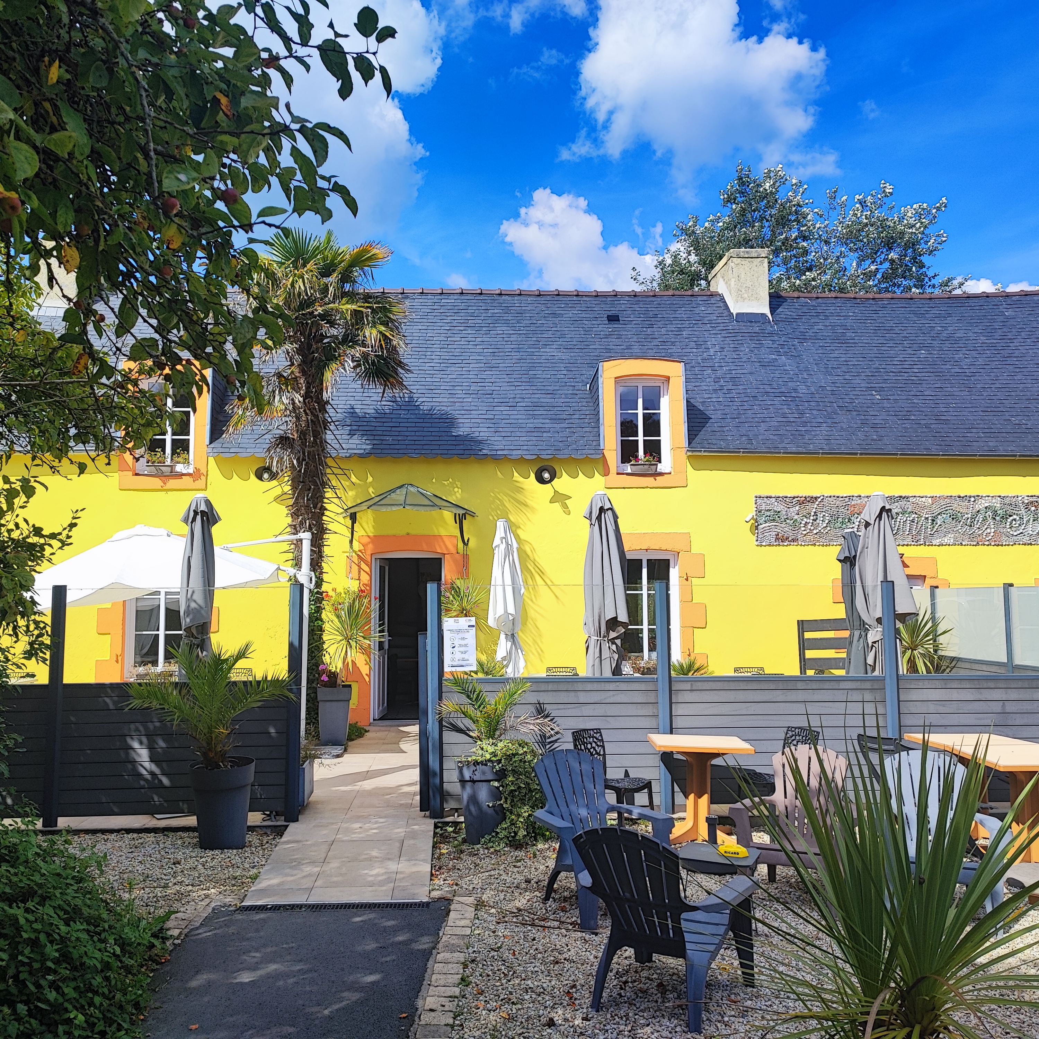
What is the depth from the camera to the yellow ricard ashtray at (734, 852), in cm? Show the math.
Edge pixels: (717, 852), (748, 851)
Actual span across the line of sight ≈ 16.1 cm
Span in pixels = √((748 - 717)² + (852 - 851)²) = 31 px
Focal length ≈ 860 px
Depth = focal length × actual span / span in pixels = 860 × 16.1 / 31 = 446.6 cm
